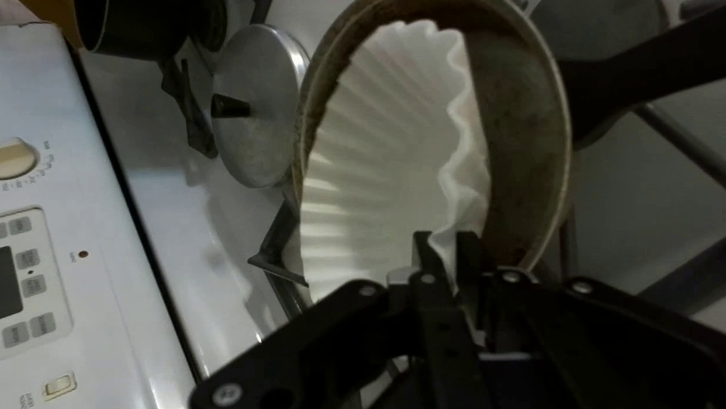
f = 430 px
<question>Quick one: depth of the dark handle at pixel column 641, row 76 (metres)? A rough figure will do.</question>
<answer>0.14 metres, roughly.</answer>
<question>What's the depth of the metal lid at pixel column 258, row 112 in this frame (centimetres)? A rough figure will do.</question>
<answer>Maybe 41 centimetres.</answer>
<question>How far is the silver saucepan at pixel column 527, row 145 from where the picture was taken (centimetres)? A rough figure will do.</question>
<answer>About 22 centimetres.</answer>
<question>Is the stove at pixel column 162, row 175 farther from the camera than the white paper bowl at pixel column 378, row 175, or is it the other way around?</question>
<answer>The stove is the more distant one.</answer>
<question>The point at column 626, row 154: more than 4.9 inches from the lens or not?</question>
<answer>Yes</answer>
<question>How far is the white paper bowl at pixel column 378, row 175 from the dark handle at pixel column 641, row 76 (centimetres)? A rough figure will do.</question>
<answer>That's roughly 12 centimetres.</answer>
